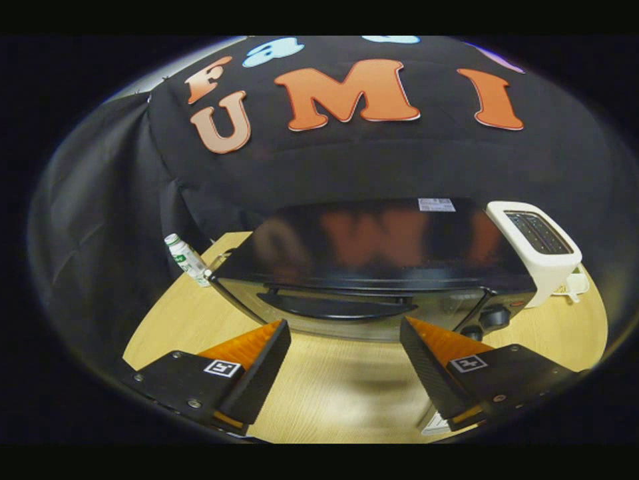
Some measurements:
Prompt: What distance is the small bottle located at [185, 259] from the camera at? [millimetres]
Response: Roughly 500mm.

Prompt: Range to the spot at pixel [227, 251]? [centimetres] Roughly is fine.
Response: It's roughly 73cm from the lens.

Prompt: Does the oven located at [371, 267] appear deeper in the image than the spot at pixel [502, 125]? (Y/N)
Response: N

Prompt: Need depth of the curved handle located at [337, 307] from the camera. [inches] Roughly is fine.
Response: I'd estimate 7in.

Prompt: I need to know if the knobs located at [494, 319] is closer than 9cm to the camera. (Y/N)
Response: N

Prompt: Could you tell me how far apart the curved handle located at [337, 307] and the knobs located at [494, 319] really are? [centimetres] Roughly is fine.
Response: Estimated: 15cm.

